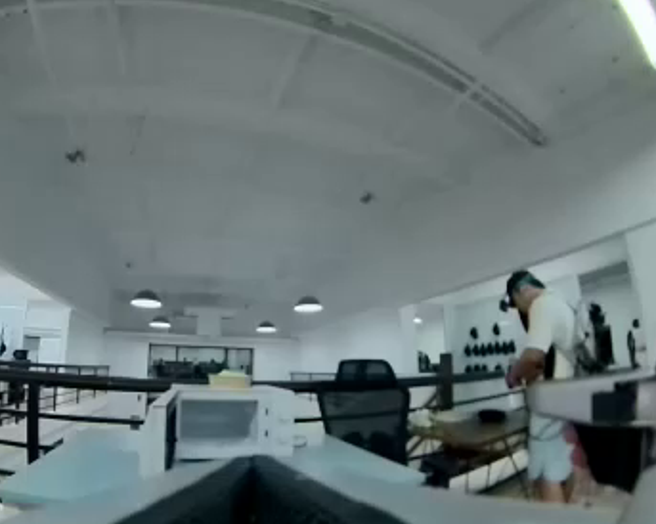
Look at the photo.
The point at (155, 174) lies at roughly 3.618 meters from the camera.
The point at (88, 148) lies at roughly 2.878 meters from the camera.
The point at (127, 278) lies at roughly 5.631 meters from the camera.
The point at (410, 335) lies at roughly 6.266 meters from the camera.
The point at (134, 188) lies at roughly 3.703 meters from the camera.
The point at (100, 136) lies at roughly 2.814 meters from the camera.
